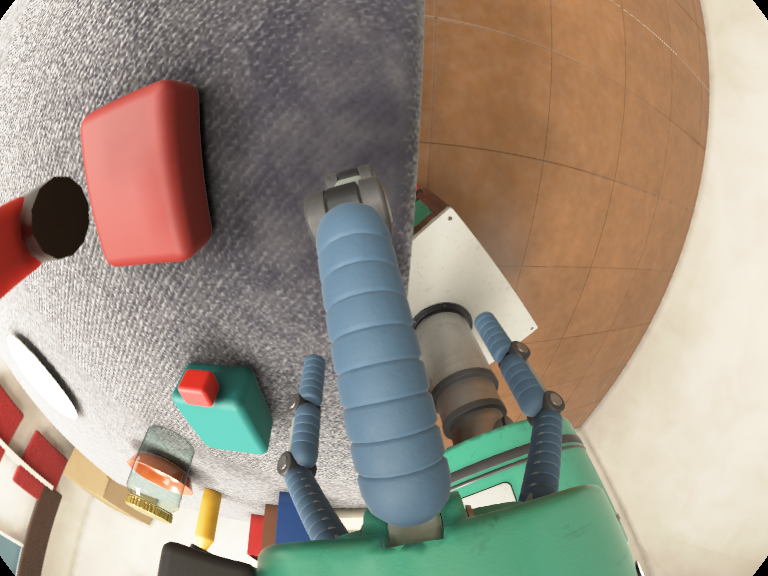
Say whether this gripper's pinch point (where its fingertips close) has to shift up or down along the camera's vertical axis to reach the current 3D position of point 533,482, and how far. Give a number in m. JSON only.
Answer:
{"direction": "down", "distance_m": 0.067}

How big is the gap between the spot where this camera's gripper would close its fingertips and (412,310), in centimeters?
58.7

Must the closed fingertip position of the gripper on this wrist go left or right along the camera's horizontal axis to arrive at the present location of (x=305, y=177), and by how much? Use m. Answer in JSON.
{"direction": "left", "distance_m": 0.059}

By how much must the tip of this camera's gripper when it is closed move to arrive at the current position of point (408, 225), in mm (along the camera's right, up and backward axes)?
(17, 58, -47)

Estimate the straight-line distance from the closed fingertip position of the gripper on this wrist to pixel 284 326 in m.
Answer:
0.128

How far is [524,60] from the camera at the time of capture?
2.196 ft

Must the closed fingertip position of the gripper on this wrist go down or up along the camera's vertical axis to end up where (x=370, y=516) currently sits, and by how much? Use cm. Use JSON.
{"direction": "down", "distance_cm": 3.2}

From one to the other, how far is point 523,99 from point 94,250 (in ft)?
3.789

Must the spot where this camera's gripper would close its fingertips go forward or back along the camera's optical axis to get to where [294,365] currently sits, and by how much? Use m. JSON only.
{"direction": "forward", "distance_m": 0.106}

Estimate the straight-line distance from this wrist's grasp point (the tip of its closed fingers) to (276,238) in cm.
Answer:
10.5

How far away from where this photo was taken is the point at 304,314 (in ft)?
0.819

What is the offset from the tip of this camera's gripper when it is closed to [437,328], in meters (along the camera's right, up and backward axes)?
(0.133, -0.095, -0.524)

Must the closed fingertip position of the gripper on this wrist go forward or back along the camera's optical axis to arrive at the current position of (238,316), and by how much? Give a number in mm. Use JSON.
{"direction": "forward", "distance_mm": 68}

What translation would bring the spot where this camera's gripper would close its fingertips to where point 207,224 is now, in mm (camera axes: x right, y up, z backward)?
(-137, 56, -6)

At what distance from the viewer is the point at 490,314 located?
18.4 cm

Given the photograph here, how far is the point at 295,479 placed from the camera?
0.112 metres

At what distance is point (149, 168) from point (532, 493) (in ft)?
0.846

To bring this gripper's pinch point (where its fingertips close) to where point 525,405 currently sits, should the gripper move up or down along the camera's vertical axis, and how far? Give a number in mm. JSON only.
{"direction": "down", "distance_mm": 53}

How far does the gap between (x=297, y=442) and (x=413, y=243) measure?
1.869ft

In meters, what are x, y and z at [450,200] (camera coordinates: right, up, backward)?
(0.231, 0.304, -0.930)
